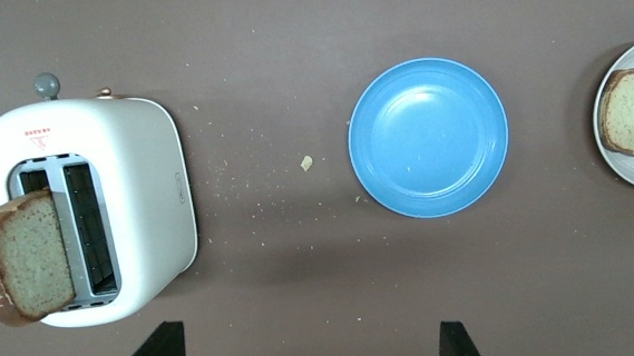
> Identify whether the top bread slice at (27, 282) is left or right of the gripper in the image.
left
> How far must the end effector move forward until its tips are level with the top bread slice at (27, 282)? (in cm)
19.2 cm
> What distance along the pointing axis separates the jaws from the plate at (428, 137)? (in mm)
390 mm
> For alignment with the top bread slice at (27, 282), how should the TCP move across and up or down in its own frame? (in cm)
left 25.5 cm and down 5.2 cm
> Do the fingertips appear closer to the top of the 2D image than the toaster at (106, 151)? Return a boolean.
false
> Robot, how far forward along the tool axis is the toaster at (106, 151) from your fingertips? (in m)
0.239 m
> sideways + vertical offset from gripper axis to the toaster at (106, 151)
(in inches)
left 8.2 in and up 2.2 in
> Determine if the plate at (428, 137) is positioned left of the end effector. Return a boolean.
false
